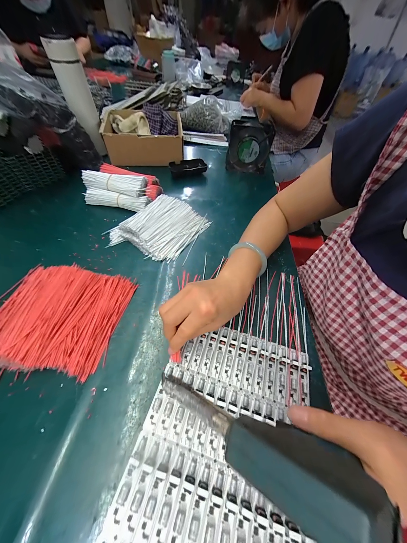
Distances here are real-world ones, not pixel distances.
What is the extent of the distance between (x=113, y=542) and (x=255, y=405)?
177 mm

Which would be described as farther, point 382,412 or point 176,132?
point 176,132

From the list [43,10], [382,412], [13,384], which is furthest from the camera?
[43,10]

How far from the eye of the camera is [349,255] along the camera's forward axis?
0.211 meters

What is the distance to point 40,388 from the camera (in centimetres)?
22.9

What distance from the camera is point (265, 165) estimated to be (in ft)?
1.824

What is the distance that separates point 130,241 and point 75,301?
15.5cm

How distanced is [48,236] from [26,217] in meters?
0.088

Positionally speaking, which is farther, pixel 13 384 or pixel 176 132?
pixel 176 132

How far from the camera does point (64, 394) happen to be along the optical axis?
0.747 feet

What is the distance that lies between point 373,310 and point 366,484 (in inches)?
5.57

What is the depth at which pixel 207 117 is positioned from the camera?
662 millimetres

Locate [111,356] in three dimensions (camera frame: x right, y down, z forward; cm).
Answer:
(-12.9, 11.9, 25.7)

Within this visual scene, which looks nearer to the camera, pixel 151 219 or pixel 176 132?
pixel 151 219

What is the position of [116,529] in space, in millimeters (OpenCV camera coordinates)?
(-81, 239, 171)

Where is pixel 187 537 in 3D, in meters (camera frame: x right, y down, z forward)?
(-0.015, 0.244, 0.169)

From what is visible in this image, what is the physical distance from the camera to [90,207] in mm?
447

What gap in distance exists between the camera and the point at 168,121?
0.569 metres

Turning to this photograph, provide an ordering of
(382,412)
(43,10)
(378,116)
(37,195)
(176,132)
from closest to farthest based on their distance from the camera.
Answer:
1. (378,116)
2. (382,412)
3. (37,195)
4. (176,132)
5. (43,10)

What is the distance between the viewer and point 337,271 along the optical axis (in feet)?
0.746

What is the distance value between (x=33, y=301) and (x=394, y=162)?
18.80 inches

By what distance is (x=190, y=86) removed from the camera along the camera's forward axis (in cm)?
105.4

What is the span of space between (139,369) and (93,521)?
128 millimetres
